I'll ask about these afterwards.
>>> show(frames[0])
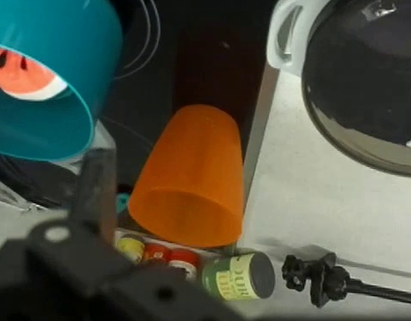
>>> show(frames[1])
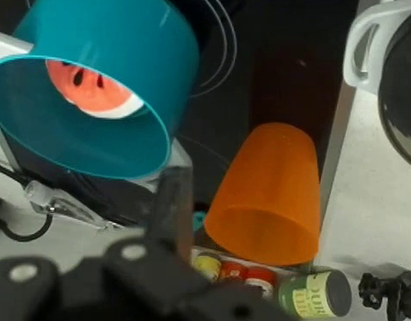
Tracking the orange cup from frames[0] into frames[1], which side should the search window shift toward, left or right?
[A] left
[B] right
B
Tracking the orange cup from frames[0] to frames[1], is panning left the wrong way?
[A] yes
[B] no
A
